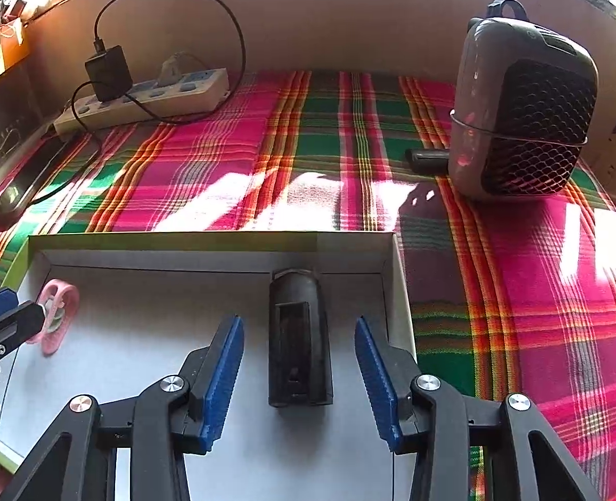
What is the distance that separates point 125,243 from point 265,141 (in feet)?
0.50

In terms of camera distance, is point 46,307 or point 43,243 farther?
point 43,243

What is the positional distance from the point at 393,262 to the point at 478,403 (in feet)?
0.27

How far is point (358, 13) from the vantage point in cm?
30.4

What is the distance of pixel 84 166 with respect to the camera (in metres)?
0.26

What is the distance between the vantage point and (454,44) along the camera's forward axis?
12.28 inches

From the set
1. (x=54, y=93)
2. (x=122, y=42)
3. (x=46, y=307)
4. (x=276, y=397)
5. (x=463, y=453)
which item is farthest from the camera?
(x=54, y=93)

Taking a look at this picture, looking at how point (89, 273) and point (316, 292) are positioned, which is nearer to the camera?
point (316, 292)

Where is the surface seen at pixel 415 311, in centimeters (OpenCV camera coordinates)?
(5.7, 3.3, 15.9)

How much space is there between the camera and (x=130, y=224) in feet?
0.67

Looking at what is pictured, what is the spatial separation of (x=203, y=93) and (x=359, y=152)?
17.7 cm

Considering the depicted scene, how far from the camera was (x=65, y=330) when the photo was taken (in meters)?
0.15

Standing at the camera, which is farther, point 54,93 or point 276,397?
point 54,93

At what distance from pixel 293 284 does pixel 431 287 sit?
0.261 ft

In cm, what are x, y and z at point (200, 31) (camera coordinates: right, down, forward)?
(-14.1, -29.2, 33.0)

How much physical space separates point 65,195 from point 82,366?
18.7 cm

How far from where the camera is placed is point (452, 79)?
1.153 feet

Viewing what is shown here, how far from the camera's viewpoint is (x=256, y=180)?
0.23 m

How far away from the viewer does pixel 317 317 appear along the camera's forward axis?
136mm

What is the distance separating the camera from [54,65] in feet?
1.10

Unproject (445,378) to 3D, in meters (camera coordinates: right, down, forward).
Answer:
(0.068, 0.063, 0.135)

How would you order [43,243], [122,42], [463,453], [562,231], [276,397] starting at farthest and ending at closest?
[122,42] → [562,231] → [43,243] → [276,397] → [463,453]

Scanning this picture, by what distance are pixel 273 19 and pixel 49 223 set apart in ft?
1.13
